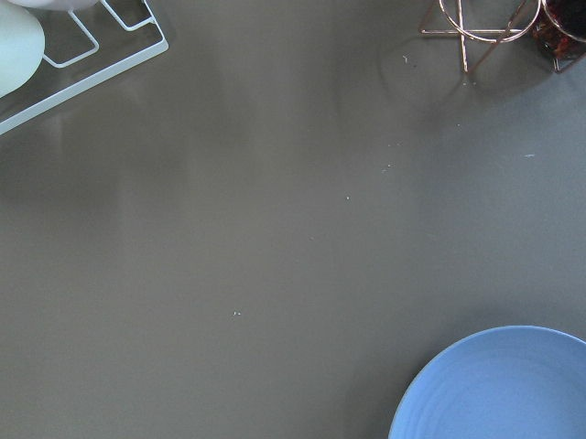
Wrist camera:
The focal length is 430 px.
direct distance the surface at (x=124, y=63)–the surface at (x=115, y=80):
2 cm
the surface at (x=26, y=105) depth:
39 cm
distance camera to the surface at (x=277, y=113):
40 cm
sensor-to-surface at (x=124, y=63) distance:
40 cm
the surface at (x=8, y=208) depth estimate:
38 cm
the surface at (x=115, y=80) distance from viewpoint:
40 cm
